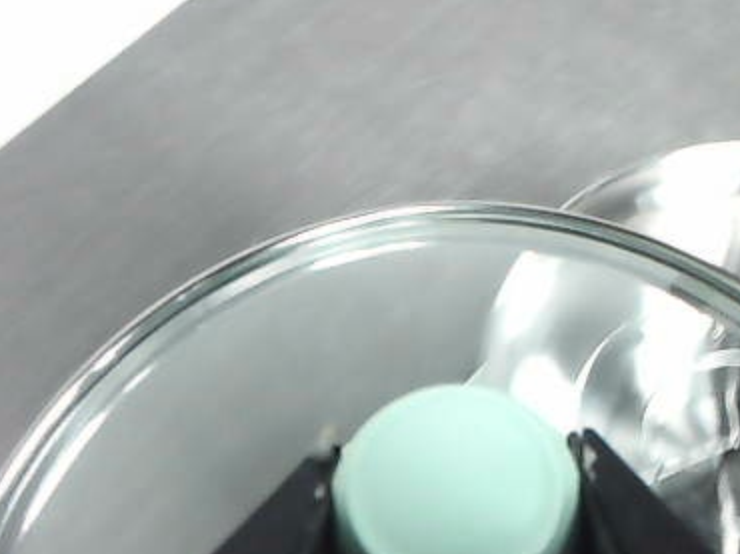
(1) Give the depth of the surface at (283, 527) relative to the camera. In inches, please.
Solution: approx. 3.9 inches
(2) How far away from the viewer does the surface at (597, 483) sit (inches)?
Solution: approx. 4.0 inches
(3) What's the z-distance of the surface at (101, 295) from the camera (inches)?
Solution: approx. 18.8 inches
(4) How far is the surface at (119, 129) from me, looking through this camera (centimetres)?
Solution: approx. 52.5 centimetres
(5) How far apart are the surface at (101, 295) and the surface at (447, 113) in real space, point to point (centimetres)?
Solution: approx. 20.2 centimetres
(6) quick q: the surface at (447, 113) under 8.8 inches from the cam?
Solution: no
